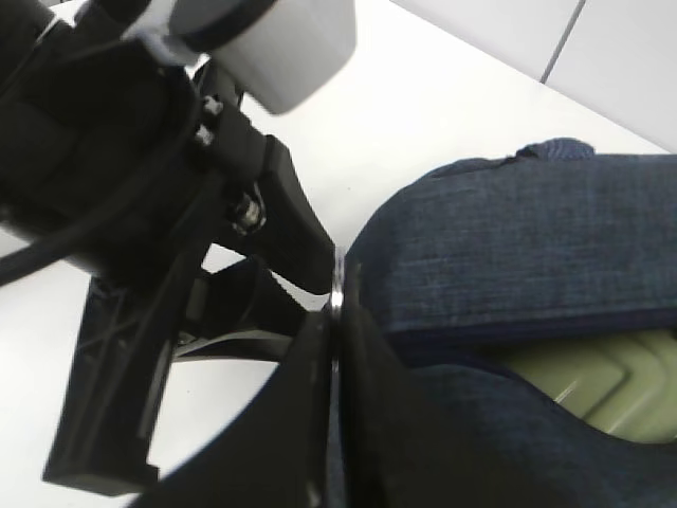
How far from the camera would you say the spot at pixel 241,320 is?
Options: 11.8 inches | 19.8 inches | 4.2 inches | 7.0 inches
7.0 inches
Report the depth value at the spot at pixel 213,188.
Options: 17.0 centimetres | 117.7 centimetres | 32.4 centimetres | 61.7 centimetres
17.0 centimetres
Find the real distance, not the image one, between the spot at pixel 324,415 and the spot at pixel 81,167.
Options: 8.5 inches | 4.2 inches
4.2 inches
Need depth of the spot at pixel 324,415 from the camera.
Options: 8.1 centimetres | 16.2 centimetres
8.1 centimetres
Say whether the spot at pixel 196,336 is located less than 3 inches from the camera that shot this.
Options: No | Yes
No
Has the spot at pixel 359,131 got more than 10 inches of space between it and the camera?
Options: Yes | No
Yes
